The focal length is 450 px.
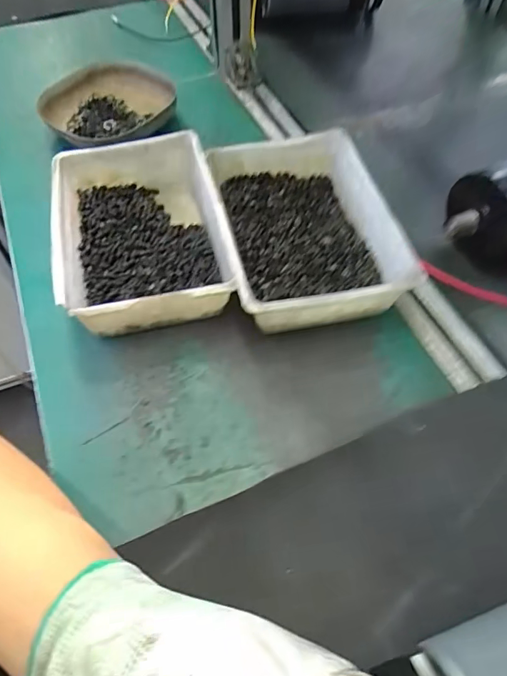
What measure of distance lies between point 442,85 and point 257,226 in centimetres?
35.5

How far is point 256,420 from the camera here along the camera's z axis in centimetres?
34.1

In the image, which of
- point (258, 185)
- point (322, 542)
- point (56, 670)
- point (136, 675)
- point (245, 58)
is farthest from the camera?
point (245, 58)

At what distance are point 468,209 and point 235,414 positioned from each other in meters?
0.262

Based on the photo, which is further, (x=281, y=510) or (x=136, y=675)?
(x=281, y=510)

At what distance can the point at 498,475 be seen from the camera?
305mm

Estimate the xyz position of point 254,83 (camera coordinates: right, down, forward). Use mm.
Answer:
(1, -327, 585)

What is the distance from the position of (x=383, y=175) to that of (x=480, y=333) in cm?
21.8

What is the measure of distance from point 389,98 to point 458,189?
0.772ft

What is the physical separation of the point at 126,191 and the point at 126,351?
0.598ft

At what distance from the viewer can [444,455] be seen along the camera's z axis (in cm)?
31.2

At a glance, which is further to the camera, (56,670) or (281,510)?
(281,510)

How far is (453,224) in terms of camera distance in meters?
0.386

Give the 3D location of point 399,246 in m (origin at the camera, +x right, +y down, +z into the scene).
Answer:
(0.119, -0.074, 0.371)

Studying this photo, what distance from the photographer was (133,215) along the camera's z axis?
1.438 feet

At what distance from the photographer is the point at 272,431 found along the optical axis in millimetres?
336

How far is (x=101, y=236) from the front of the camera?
415 mm

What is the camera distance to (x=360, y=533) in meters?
0.293

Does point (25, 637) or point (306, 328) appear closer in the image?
point (25, 637)

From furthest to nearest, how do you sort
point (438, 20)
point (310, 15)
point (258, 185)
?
point (438, 20), point (310, 15), point (258, 185)

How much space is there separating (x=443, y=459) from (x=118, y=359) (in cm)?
25.7

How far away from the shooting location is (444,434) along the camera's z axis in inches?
12.67

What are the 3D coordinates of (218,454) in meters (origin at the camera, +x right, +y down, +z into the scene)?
(-0.025, 0.083, 0.326)
